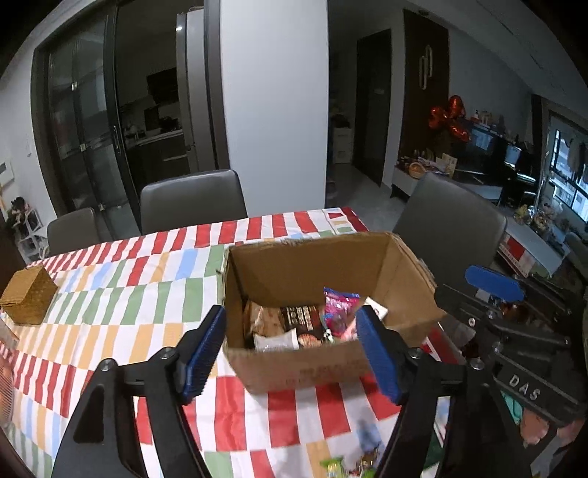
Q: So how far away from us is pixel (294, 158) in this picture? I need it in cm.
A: About 129.0 cm.
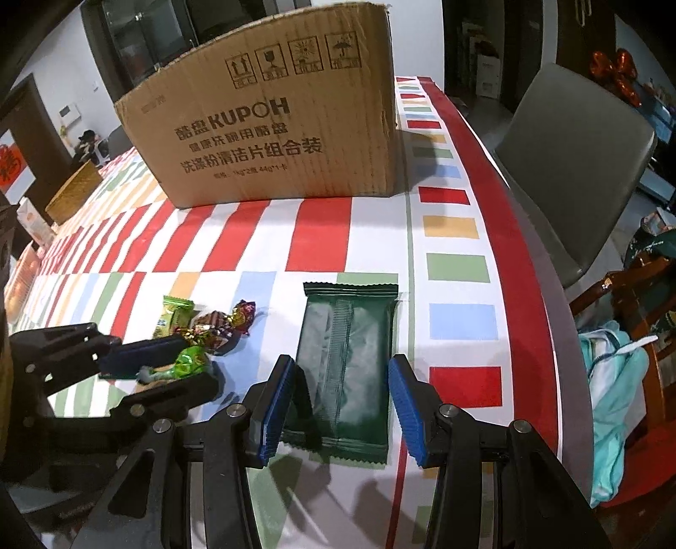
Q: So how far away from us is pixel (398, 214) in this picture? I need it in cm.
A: About 18.4 cm.
